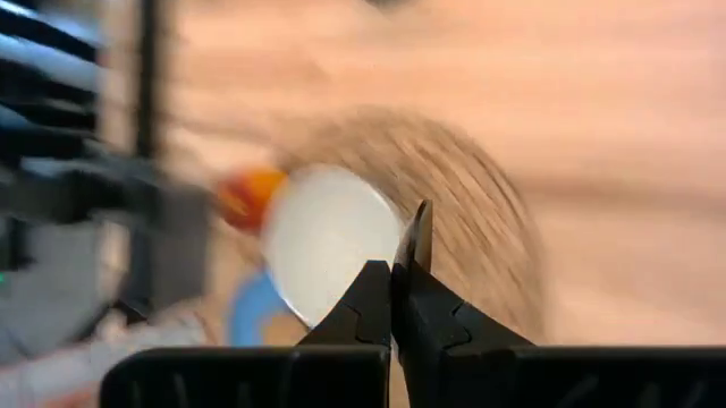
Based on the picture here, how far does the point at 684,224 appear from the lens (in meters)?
0.271

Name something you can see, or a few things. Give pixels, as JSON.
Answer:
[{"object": "spoon", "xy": [422, 230]}]

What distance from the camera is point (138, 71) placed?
0.627 m

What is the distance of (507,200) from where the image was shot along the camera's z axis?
1.080ft

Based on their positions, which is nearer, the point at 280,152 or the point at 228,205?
the point at 228,205

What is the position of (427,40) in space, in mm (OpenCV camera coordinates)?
(66, -166, 364)

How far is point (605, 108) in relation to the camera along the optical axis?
292 millimetres

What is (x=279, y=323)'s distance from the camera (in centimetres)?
45.4

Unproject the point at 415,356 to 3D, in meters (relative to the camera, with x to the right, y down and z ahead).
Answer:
(0.012, 0.033, 0.081)

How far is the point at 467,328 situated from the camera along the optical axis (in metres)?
0.065

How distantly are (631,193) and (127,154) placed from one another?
0.738 meters

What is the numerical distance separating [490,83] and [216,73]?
1.281ft

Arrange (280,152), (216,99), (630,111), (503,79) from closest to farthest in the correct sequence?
(630,111)
(503,79)
(280,152)
(216,99)

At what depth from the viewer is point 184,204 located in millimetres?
503

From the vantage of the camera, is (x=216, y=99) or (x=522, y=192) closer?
(x=522, y=192)

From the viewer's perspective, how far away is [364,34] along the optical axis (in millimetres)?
399

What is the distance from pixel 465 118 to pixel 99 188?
0.559 meters

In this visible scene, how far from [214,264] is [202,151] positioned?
174 millimetres
